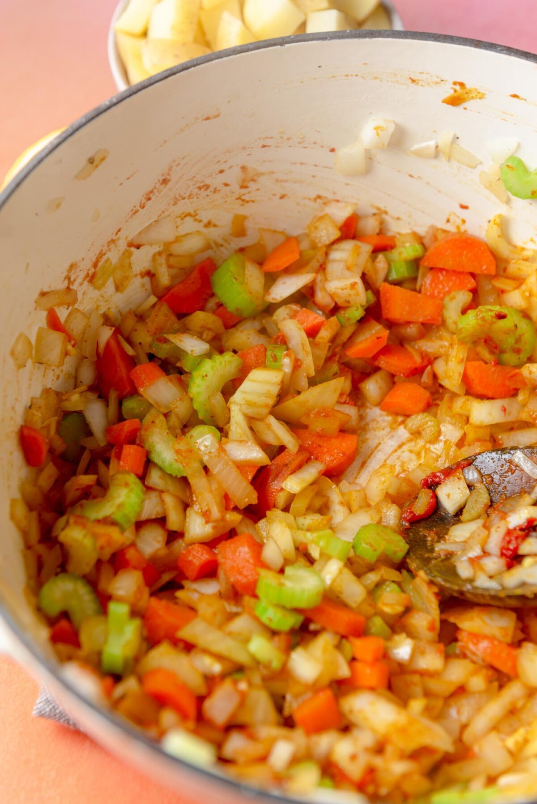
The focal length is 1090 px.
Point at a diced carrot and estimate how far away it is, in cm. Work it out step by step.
Location: (461, 255)
Endpoints: (425, 253), (495, 260)
Apparent size = √((495 − 425)² + (260 − 253)²) = 70 px
Real size ≈ 2.2 cm
Distance = focal length × real size ÷ apparent size = 1090 × 2.2 ÷ 70 = 34.3 cm
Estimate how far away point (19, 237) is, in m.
0.280
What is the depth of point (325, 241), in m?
0.345
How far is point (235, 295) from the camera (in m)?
0.336
